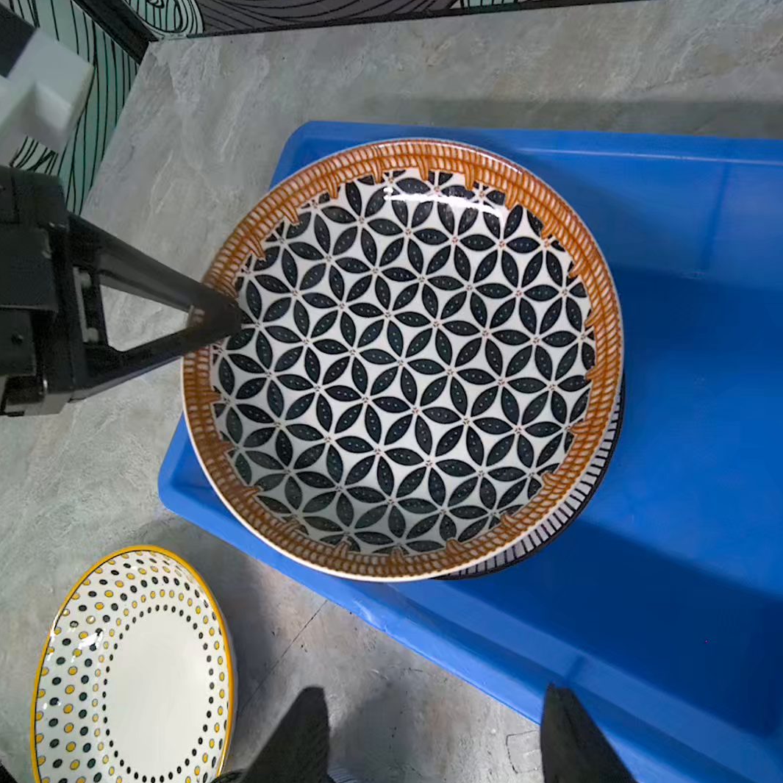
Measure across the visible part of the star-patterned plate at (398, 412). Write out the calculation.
Actual size ≈ 20.2 cm
Edge pixels: (353, 577), (458, 144)
Size in the image = √((458 - 353)² + (577 - 144)²) = 446 px
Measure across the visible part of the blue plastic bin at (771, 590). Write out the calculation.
Actual size ≈ 23.9 cm
Edge pixels: (520, 712), (740, 140)
Size in the image = √((740 - 520)² + (712 - 140)²) = 613 px
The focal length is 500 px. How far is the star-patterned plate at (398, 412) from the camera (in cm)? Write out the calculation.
Distance = focal length · actual size / size in the image = 500 · 20.2 / 446 = 22.6 cm
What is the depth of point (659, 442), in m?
0.284
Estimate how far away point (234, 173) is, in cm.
48.9
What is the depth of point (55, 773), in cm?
37.9
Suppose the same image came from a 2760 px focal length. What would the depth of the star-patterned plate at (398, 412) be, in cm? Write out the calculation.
Distance = focal length · actual size / size in the image = 2760 · 20.2 / 446 = 125.0 cm
